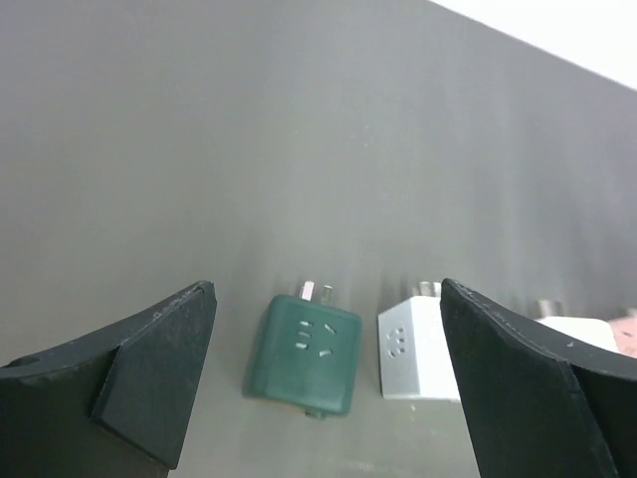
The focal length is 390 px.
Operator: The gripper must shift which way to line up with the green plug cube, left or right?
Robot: Left
